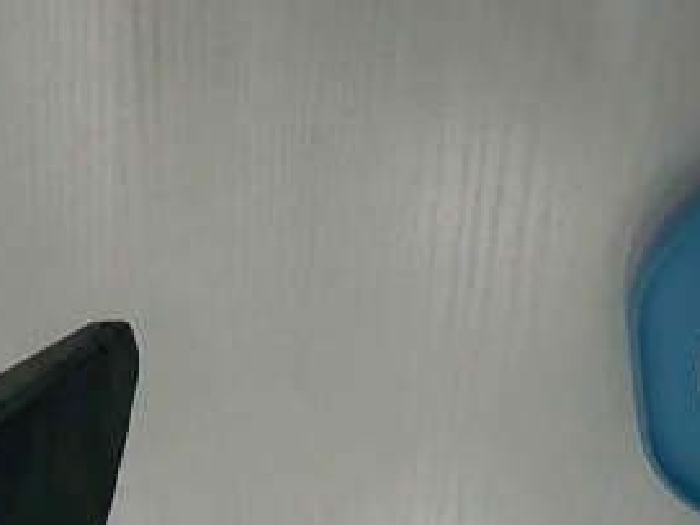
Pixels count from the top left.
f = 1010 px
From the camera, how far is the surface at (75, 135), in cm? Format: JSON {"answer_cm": 24.9}
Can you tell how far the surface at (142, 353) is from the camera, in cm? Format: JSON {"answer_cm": 27.4}
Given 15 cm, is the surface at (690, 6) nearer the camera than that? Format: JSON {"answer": false}
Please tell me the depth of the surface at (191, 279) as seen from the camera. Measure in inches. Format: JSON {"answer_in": 10.3}
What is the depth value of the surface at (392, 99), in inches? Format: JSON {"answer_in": 9.2}
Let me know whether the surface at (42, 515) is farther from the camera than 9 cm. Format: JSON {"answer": true}
